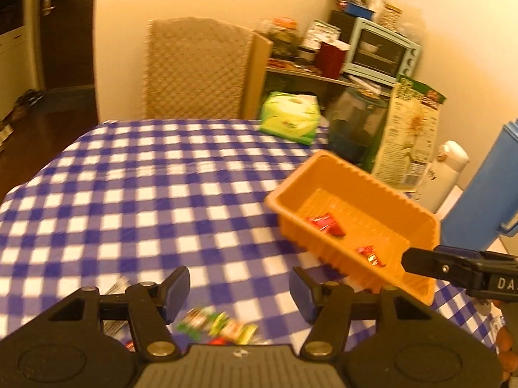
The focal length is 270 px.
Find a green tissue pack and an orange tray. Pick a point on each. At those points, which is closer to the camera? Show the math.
Green tissue pack: at (288, 115), depth ~ 58.5 cm
Orange tray: at (376, 216), depth ~ 46.3 cm
Compare the depths: 46.3 < 58.5
Answer: orange tray
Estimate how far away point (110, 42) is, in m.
1.017
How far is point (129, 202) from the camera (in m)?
0.400
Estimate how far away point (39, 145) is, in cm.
164.4
